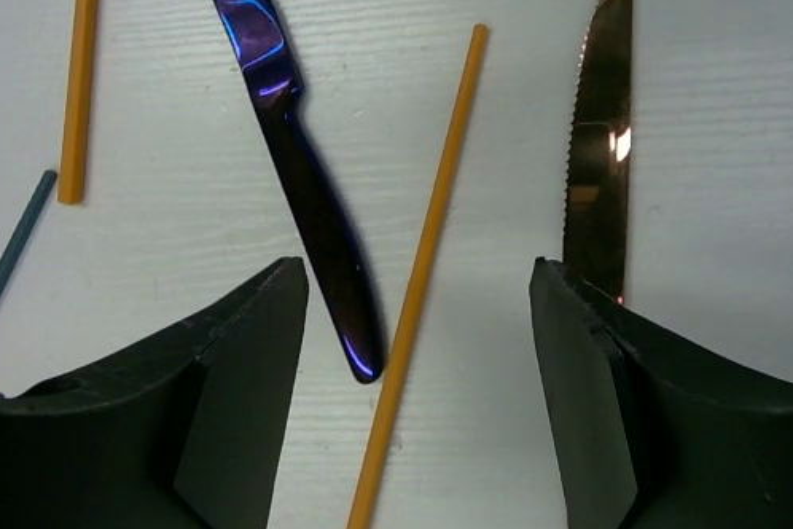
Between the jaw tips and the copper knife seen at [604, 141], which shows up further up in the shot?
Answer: the copper knife seen at [604, 141]
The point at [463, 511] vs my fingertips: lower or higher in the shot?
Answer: lower
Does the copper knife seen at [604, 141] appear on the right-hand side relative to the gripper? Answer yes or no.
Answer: yes
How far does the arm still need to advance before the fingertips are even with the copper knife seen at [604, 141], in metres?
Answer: 0.055 metres
